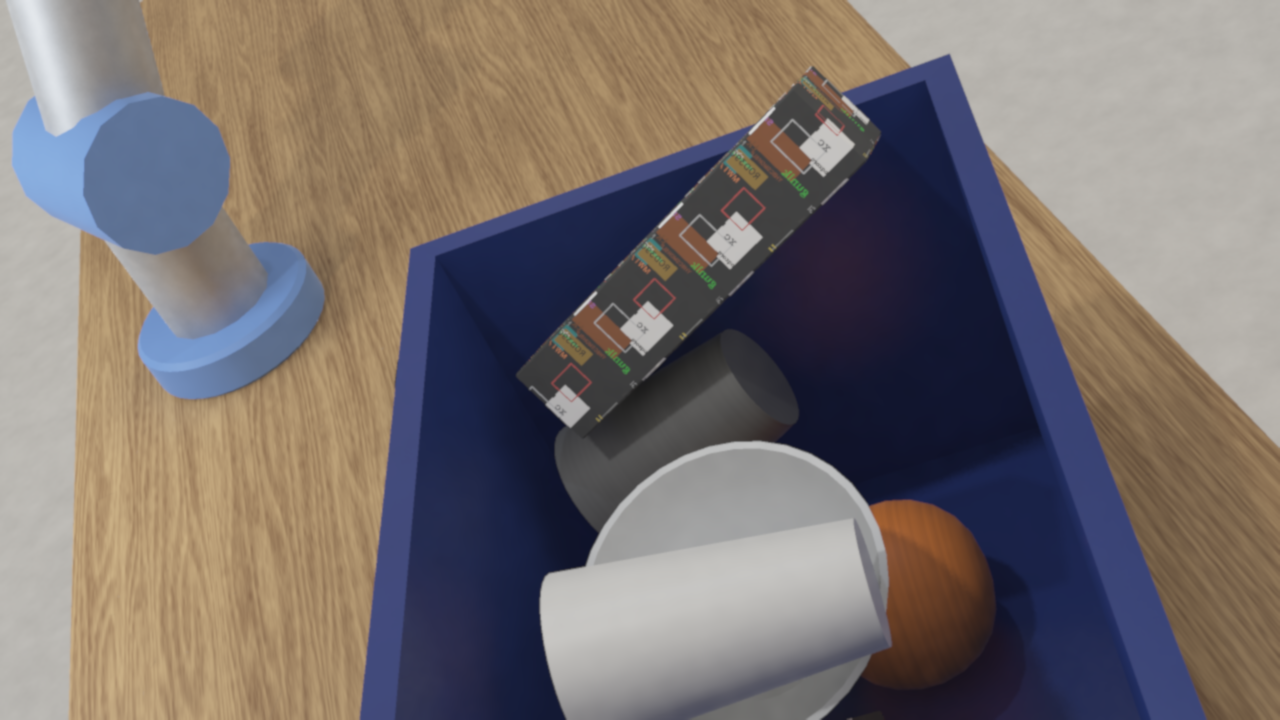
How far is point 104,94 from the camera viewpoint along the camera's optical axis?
1.060 m

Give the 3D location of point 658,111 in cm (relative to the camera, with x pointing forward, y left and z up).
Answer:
(122.4, -1.4, 18.2)

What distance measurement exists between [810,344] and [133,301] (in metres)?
0.704

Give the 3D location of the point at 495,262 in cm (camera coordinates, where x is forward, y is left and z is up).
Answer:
(76.7, 6.6, 4.5)

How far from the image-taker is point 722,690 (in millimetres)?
587

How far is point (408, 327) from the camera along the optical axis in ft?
2.389

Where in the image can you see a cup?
[676, 421]

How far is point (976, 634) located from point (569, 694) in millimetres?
214

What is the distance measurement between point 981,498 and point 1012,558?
4.4 cm

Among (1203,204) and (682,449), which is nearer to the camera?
(682,449)

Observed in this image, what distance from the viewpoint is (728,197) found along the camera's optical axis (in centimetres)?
67.9

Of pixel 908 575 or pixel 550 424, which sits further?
pixel 550 424

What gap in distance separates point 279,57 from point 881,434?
907mm

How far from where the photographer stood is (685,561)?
59.6 centimetres

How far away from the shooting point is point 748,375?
74.4 centimetres

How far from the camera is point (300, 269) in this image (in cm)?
118.4

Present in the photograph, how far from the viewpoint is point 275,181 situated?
137.6 centimetres

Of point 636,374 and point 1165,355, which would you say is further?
point 1165,355
